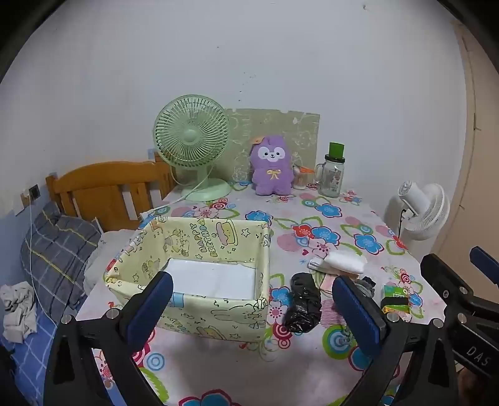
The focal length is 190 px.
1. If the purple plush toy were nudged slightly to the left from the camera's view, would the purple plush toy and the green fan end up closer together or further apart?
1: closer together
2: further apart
1
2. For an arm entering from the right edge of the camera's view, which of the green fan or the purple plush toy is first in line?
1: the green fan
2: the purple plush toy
2
